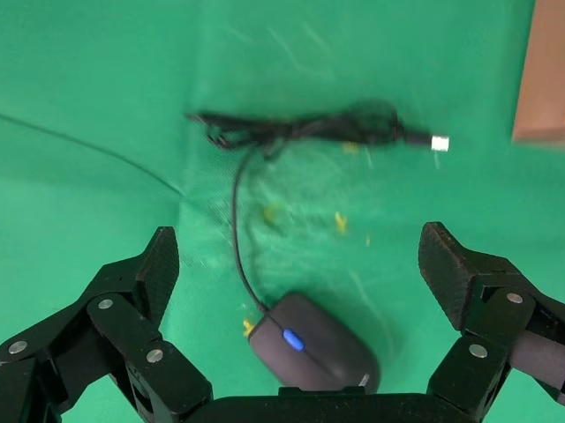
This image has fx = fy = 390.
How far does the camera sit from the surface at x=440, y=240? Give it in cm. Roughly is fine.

13

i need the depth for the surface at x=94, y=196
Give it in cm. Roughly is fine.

24

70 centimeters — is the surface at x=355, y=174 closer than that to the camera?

Yes

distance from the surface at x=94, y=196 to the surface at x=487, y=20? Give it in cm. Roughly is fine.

31

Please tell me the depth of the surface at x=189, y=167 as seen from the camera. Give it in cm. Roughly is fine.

25

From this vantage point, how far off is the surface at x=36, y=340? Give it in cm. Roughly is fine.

9

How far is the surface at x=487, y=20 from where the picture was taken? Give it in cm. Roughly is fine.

29

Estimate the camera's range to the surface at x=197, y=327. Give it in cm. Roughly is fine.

26

